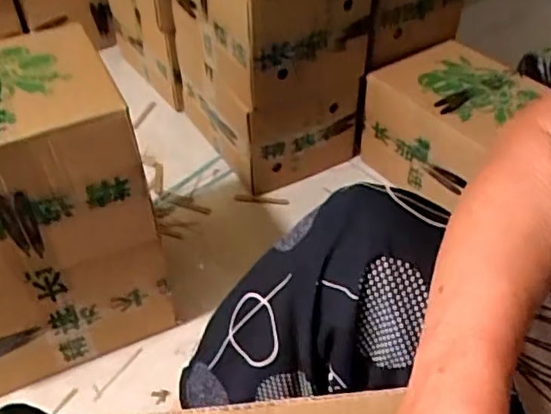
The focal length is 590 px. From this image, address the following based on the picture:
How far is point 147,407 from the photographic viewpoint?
747 mm

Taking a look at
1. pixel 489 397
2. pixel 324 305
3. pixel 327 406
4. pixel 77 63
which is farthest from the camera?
pixel 77 63

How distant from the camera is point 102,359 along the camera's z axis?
30.70 inches

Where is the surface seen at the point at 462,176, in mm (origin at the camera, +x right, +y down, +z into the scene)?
(284, -47, 883)

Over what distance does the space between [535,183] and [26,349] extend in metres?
0.64

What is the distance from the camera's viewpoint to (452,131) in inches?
34.51

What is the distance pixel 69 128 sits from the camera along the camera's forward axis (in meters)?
0.55

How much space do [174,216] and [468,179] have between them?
1.541 ft

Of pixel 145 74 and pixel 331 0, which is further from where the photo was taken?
pixel 145 74

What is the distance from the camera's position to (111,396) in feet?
2.47

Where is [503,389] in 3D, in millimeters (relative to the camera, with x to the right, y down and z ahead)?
(97, 78, 247)

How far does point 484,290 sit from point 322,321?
145 millimetres

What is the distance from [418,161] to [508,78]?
19.9 centimetres

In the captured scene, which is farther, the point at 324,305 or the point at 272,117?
the point at 272,117

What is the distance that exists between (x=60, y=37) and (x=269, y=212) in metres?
0.46

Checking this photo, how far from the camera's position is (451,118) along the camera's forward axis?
0.88 meters

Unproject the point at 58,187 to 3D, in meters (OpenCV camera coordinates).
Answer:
(-0.215, -0.019, 0.593)

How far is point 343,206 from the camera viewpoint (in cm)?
40.1

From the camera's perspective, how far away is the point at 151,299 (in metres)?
0.76

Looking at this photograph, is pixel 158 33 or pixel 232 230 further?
pixel 158 33

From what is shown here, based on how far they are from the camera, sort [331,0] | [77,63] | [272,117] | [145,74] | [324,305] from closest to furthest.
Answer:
[324,305] → [77,63] → [331,0] → [272,117] → [145,74]

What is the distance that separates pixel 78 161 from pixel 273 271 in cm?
26.1

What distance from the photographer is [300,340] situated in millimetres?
419
